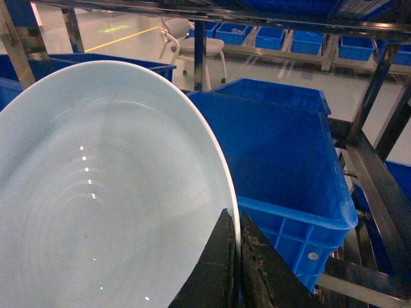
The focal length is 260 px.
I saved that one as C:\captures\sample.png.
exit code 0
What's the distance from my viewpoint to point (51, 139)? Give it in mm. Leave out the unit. 149
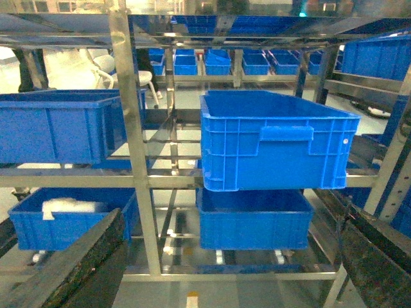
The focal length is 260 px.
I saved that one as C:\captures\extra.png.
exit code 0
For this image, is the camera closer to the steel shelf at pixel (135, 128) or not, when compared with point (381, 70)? yes
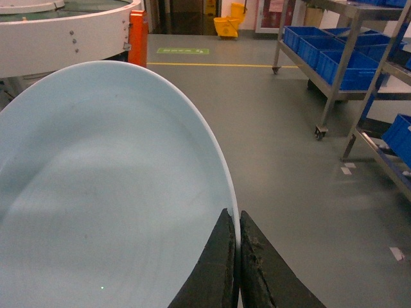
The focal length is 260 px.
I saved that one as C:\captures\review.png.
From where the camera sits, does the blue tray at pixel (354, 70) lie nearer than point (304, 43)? yes
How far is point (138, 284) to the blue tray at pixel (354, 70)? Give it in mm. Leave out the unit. 1962
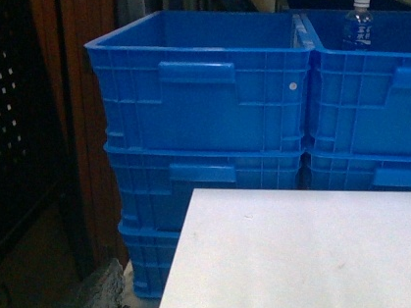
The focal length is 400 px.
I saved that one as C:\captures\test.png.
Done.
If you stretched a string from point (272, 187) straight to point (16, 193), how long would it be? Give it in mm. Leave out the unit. 614
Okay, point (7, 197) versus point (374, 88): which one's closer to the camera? point (374, 88)
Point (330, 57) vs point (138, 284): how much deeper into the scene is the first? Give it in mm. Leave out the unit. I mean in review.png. 1740
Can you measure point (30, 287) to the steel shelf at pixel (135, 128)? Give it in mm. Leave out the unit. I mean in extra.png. 586
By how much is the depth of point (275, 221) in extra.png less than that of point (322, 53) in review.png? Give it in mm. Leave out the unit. 1018
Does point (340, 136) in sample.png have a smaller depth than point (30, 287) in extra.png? no
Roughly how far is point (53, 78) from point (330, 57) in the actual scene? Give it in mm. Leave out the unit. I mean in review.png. 2089
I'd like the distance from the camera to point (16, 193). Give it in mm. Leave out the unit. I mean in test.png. 943
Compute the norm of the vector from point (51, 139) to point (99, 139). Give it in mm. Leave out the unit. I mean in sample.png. 31
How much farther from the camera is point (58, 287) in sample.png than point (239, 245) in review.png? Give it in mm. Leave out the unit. 43
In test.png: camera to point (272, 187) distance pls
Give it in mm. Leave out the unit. 634
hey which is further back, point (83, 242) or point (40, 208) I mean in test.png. point (83, 242)
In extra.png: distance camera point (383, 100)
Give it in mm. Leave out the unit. 843
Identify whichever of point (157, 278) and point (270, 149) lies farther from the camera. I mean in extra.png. point (157, 278)
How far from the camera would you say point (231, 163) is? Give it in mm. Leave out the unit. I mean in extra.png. 544
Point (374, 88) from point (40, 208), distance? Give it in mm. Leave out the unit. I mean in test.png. 830
